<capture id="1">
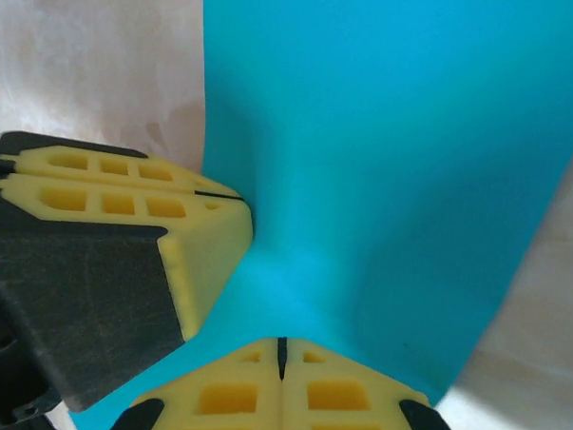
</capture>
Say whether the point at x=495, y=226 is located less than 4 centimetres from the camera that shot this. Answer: no
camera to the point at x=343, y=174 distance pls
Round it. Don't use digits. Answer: ten centimetres
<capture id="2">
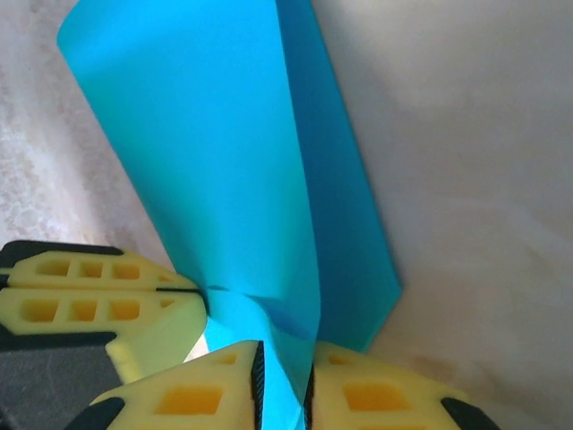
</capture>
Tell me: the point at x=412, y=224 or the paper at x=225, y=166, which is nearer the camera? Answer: the point at x=412, y=224
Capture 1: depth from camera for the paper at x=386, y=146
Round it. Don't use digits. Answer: nine centimetres
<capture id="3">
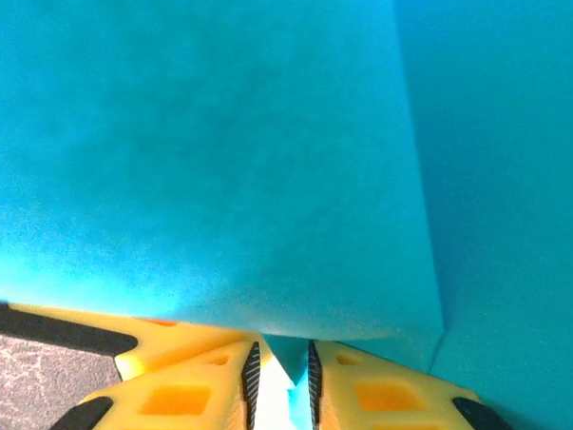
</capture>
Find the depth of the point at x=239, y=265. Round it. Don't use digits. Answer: six centimetres
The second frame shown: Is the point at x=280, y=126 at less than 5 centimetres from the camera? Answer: no
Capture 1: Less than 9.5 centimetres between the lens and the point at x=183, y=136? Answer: no
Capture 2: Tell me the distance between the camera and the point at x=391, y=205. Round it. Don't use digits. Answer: eight centimetres
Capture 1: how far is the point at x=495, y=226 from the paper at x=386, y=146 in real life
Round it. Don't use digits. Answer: three centimetres
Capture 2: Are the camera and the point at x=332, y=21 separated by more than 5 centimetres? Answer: yes
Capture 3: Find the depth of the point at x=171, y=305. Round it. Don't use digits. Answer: seven centimetres
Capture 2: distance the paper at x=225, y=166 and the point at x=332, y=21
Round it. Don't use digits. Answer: five centimetres
